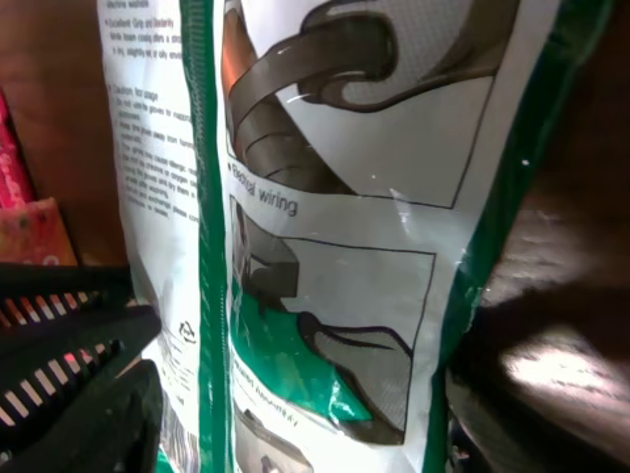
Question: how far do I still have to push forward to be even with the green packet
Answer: 0.009 m

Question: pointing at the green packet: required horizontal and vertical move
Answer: 0.009 m to the right, 0.057 m up

